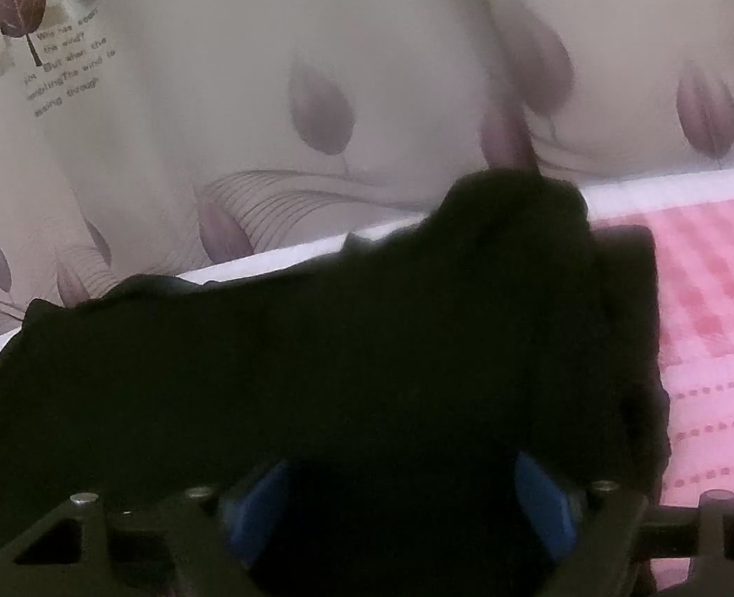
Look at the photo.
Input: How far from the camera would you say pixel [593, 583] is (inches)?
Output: 2.2
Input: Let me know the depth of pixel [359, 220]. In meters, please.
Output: 0.458
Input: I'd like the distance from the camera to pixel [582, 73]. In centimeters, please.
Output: 33.6
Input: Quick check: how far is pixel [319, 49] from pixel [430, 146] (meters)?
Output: 0.123
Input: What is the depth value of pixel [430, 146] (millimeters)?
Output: 412
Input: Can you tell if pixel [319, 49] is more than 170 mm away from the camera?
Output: Yes.
